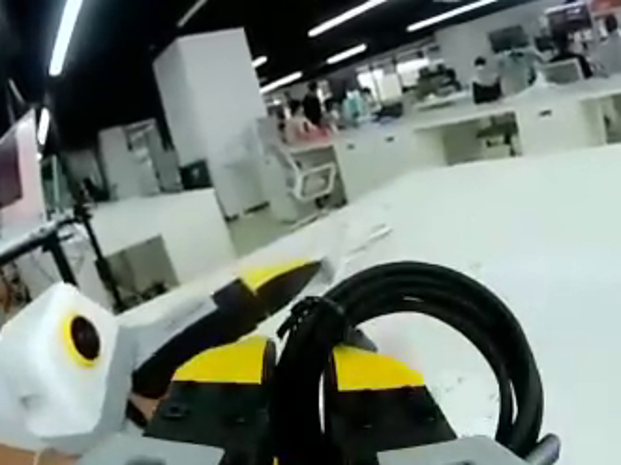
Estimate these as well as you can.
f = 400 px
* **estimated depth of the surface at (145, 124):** 16.4 feet
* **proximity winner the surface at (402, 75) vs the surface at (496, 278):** the surface at (496, 278)
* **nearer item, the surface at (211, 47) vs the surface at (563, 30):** the surface at (563, 30)
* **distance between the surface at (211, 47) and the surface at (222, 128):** 3.5 feet
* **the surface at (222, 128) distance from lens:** 15.1 feet
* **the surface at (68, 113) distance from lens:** 15.2 feet
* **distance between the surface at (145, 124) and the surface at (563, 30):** 18.3 feet
